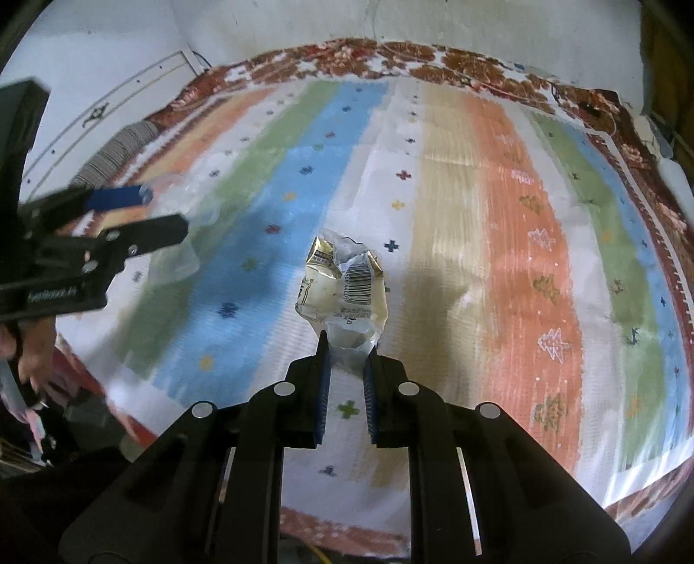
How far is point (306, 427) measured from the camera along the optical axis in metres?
0.07

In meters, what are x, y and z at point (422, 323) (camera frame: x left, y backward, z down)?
(-0.068, -0.225, 0.043)

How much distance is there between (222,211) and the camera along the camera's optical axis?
1.129 ft

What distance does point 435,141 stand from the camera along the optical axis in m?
0.39

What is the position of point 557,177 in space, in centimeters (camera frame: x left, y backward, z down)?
(-36.9, -32.9, -16.8)

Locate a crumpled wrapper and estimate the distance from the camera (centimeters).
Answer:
(342, 290), 12.7 centimeters

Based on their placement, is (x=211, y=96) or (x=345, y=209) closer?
(x=345, y=209)

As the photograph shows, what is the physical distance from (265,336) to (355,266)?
142 mm

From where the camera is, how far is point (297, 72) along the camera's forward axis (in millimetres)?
704

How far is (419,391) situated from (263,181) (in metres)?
0.37

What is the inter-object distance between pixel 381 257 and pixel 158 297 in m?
0.27

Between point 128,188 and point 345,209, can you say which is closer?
point 128,188

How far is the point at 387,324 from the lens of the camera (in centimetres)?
22.9

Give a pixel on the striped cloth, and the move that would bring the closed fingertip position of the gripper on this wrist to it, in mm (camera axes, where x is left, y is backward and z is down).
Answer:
[498, 242], offset (-174, -136, -72)

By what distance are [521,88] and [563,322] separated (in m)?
0.78

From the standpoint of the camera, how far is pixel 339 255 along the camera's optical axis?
133 millimetres

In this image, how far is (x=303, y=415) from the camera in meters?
0.07

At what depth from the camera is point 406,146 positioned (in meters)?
0.38

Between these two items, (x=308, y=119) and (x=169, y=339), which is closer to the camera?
(x=169, y=339)
